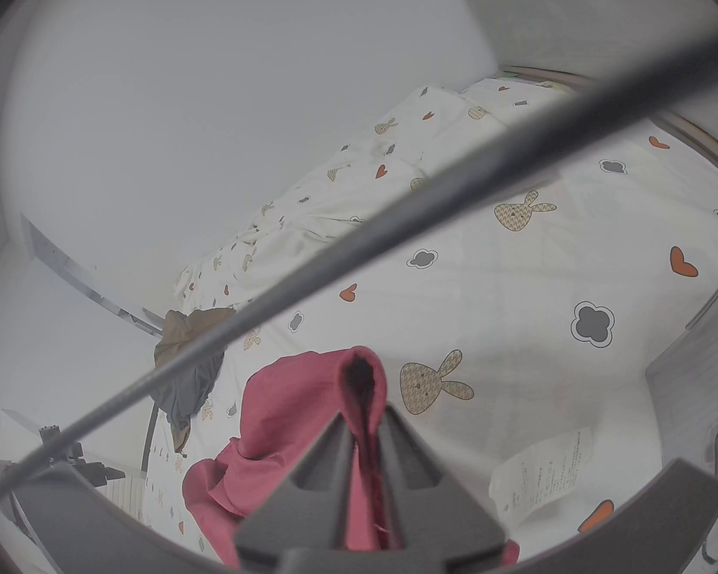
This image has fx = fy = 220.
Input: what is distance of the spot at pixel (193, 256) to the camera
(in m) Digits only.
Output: 1.21
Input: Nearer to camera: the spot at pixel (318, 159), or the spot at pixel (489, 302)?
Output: spot at pixel (489, 302)
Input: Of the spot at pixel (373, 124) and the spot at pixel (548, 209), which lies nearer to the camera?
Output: spot at pixel (548, 209)
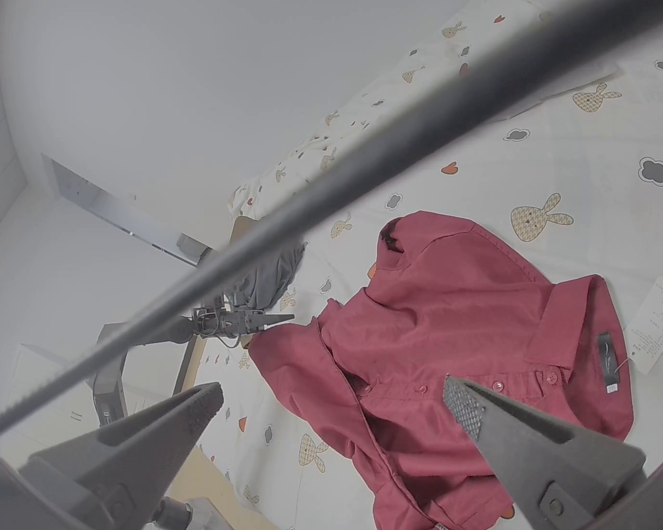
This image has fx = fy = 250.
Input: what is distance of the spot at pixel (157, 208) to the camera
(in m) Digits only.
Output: 1.95
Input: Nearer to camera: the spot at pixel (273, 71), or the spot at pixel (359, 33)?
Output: spot at pixel (359, 33)
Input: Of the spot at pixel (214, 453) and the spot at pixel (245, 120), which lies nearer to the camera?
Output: spot at pixel (214, 453)
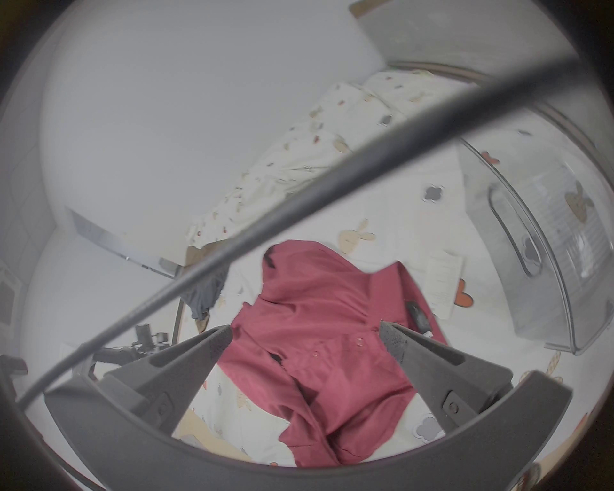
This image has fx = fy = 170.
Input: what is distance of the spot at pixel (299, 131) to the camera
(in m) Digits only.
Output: 0.72
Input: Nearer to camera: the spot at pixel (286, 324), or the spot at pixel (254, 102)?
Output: spot at pixel (286, 324)
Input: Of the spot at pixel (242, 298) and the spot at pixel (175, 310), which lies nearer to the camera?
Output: spot at pixel (242, 298)
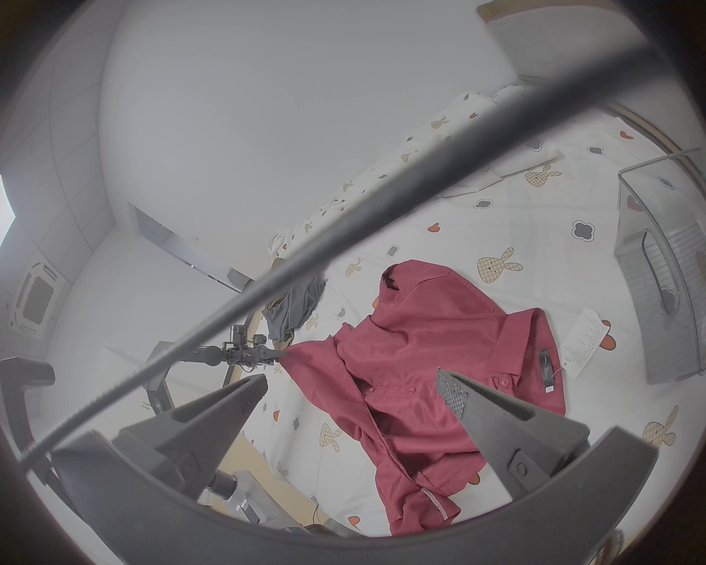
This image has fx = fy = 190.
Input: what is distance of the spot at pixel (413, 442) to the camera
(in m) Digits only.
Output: 0.22
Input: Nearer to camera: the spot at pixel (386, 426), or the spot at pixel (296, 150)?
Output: spot at pixel (386, 426)
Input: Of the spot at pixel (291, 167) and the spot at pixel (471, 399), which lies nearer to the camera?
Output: spot at pixel (471, 399)
